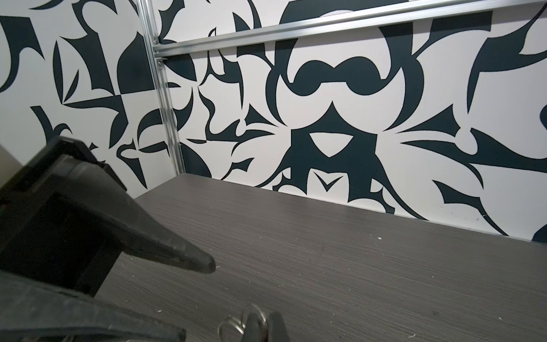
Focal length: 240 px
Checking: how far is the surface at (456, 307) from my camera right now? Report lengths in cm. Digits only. 36.3
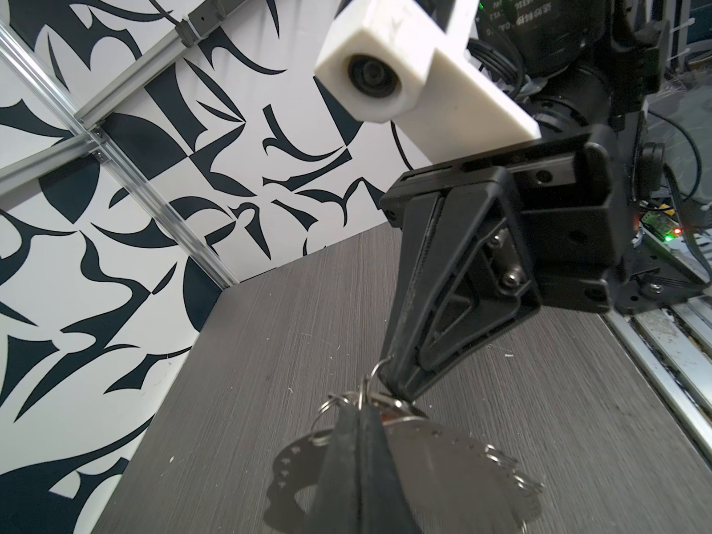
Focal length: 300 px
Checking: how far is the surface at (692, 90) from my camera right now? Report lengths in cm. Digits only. 47.7
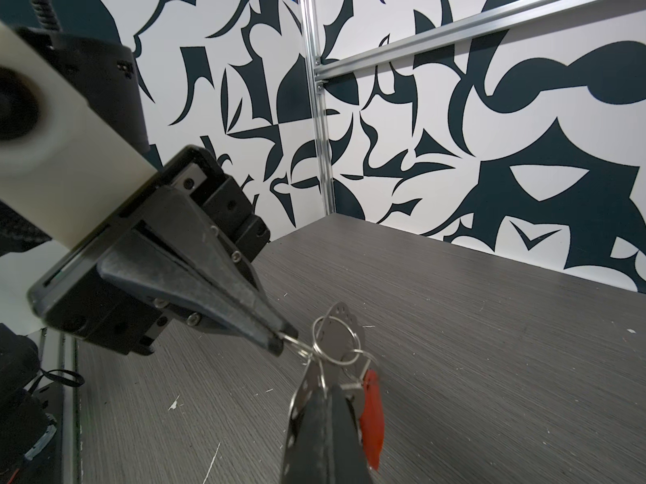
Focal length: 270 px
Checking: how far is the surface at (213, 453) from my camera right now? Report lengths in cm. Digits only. 30.3
